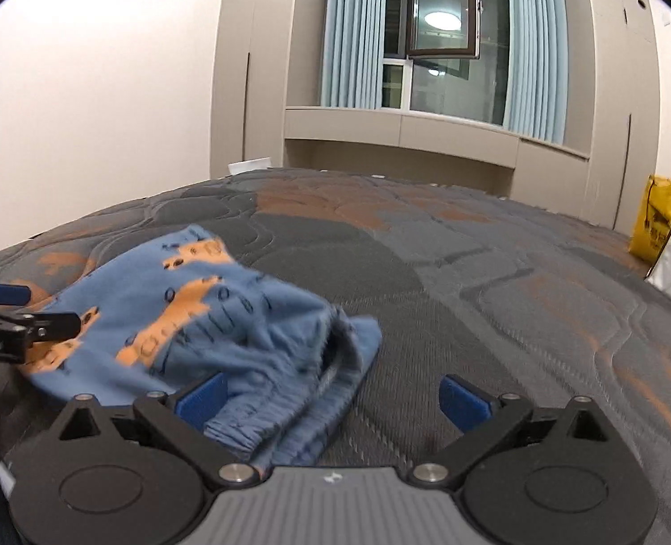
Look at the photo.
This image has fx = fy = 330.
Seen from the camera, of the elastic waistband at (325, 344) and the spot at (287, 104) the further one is the spot at (287, 104).
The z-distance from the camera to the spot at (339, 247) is 43.7 cm.
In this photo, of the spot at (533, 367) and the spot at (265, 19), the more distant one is the spot at (265, 19).
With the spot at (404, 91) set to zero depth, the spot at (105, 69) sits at -107.4 cm.
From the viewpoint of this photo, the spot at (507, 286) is 36.5 cm away.
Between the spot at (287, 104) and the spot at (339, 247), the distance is 172.9 cm.
